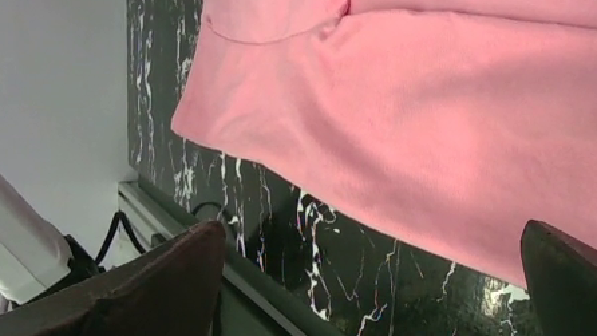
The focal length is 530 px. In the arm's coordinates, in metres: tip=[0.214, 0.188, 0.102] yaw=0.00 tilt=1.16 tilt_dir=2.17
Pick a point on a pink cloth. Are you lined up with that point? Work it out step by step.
Pink cloth: pixel (471, 38)
Spot straight below the gripper: (555, 212)
Offset right in the image ~ -0.036 m
Offset up in the image ~ 0.073 m
Image right, in the arm's axes = (cos(yaw), sin(yaw)) = (cos(0.00), sin(0.00)) = (1.000, 0.000)
Image up, in the arm's axes = (-sin(yaw), cos(yaw)) = (0.000, 1.000)
Move = offset right * image right + offset up * image up = -0.036 * (1.000, 0.000) + 0.073 * (0.000, 1.000) = (-0.036, 0.073) m
New position = tip + move = (0.214, 0.188) + (-0.036, 0.073) = (0.178, 0.261) m
Distance to move = sqrt((-0.036)**2 + 0.073**2) = 0.081 m
Lined up (within 0.02 m)? 0.081 >= 0.02, so no
